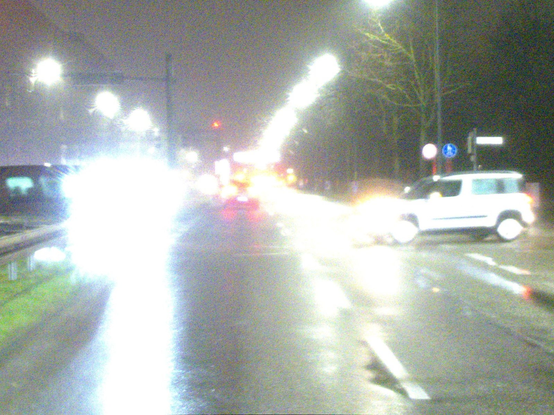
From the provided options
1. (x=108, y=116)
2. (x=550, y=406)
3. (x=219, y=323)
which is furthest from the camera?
(x=108, y=116)

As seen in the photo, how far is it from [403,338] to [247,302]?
3.41 metres

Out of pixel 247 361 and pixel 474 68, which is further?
pixel 474 68

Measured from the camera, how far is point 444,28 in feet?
185

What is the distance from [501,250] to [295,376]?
50.1ft

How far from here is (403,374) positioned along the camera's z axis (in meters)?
9.60

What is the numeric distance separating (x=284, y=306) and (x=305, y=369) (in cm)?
470

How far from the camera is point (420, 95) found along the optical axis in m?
52.8

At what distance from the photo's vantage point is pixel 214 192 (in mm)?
42330

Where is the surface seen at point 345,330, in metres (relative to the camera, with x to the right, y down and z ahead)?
(0.72, 1.28, 12.37)

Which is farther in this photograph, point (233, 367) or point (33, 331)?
point (33, 331)

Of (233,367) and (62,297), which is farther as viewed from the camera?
(62,297)

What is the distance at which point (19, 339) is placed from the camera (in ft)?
34.6

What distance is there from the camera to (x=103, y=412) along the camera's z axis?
798 cm

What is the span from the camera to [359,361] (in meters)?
10.4

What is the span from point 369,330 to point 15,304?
3714 mm

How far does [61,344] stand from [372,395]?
146 inches

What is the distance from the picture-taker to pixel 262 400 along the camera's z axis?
851 centimetres

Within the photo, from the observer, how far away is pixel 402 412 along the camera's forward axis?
807cm

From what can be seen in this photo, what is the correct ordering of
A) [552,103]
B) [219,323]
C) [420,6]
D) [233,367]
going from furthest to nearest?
1. [552,103]
2. [420,6]
3. [219,323]
4. [233,367]

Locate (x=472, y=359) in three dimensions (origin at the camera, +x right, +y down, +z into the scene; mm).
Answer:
(1721, 1327, 10446)

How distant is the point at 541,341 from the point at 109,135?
31.6 meters

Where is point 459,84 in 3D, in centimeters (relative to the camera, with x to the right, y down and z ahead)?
(871, -586, 5675)
